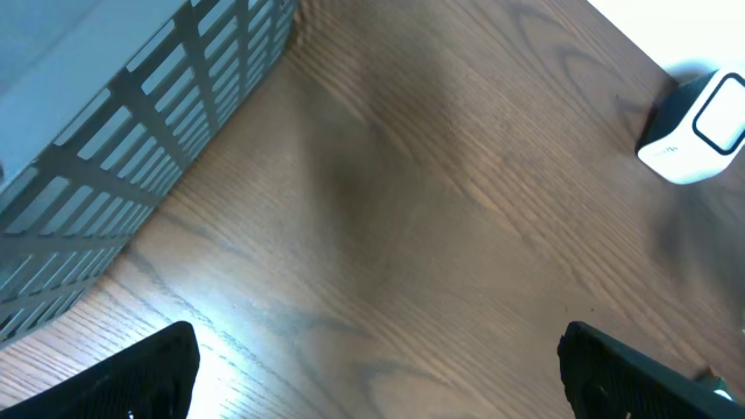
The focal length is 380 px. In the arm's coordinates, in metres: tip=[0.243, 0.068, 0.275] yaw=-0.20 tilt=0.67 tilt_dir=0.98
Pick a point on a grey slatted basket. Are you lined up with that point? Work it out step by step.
Grey slatted basket: at (82, 198)
Spot straight below the gripper: (288, 287)
Error right in the image ~ -0.113 m
Error up in the image ~ 0.051 m
Image right, in the arm's axes = (cos(yaw), sin(yaw)) = (cos(-0.20), sin(-0.20)) = (0.980, -0.199)
Image up, in the arm's axes = (-sin(yaw), cos(yaw)) = (0.199, 0.980)
Move = error right * image right + error up * image up = -0.113 * (0.980, -0.199) + 0.051 * (0.199, 0.980) = (-0.101, 0.072) m
Target = tip + move = (0.243, 0.068) + (-0.101, 0.072) = (0.142, 0.140) m
Distance to move = sqrt((-0.101)**2 + 0.072**2) = 0.124 m
Lined up (within 0.02 m)? 0.124 >= 0.02, so no
